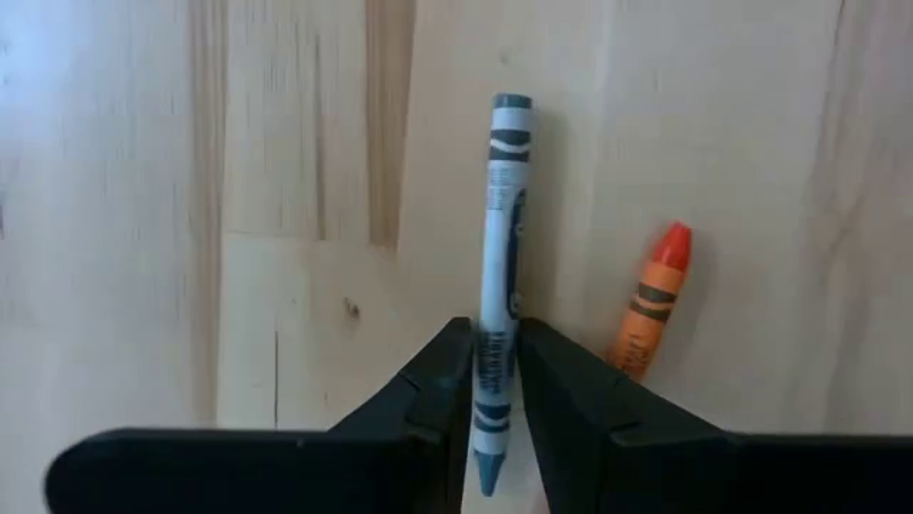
Query: To avoid a collision with the orange crayon at (652, 303), should the gripper sidestep left or right?
Result: Left.
Query: Does the grey-blue crayon at (498, 244) fall outside a 2in radius around the gripper's fingertips? Return a boolean.
Result: False
